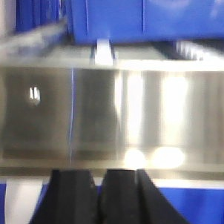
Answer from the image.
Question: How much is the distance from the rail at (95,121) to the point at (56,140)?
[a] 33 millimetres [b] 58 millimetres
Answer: [a]

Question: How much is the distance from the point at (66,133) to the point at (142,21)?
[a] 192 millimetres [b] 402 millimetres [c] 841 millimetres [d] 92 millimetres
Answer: [b]

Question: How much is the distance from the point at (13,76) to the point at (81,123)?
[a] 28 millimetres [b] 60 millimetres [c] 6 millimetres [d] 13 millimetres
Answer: [b]

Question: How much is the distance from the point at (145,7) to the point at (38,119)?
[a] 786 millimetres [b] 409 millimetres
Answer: [b]

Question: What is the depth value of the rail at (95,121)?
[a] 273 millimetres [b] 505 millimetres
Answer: [a]

